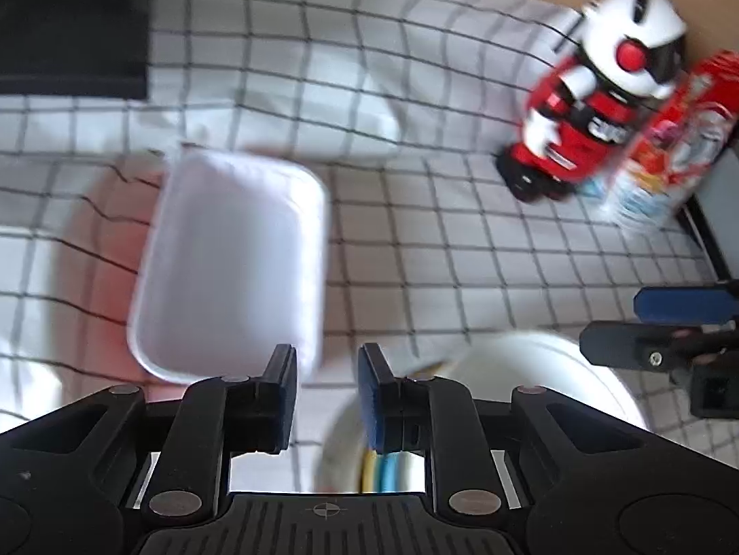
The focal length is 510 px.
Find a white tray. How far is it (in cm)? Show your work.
Pixel: (233, 266)
Edges: (142, 262), (324, 278)
Span in the image = √((324 - 142)² + (278 - 262)²) = 183 px
Real span ≈ 12.0 cm
Distance from the camera = focal length × real span / span in the image = 510 × 12.0 / 183 = 33.4 cm
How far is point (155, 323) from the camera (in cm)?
31.9
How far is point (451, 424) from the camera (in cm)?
8.3
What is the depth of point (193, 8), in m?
0.356
